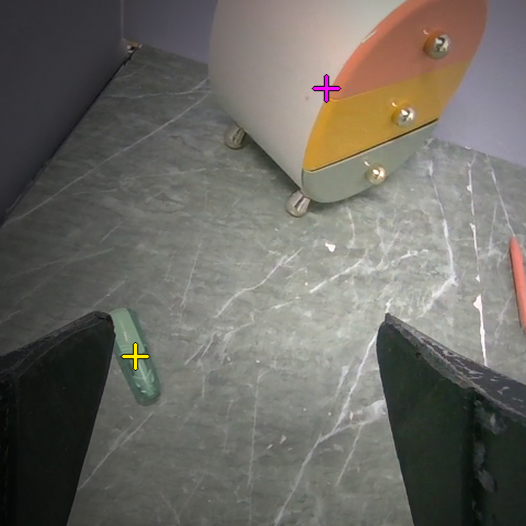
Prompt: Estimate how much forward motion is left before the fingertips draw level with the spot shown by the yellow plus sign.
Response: 11.2 cm more.

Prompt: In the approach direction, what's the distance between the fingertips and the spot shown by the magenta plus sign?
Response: 27.9 cm forward.

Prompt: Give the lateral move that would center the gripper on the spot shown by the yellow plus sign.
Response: Looks like 10.3 cm left.

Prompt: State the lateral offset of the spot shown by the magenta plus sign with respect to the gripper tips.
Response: 5.5 cm right or so.

